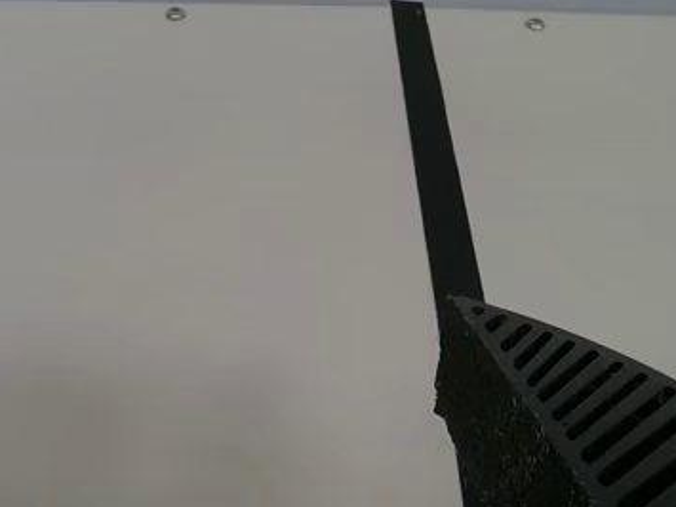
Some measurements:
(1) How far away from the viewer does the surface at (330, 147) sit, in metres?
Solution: 0.457 metres
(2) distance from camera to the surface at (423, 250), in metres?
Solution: 0.407 metres
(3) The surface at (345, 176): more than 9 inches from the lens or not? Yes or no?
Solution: yes
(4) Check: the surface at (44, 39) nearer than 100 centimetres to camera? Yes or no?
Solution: yes
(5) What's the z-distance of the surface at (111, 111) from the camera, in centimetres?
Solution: 46.4 centimetres
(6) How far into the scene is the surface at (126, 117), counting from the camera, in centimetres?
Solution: 46.1 centimetres
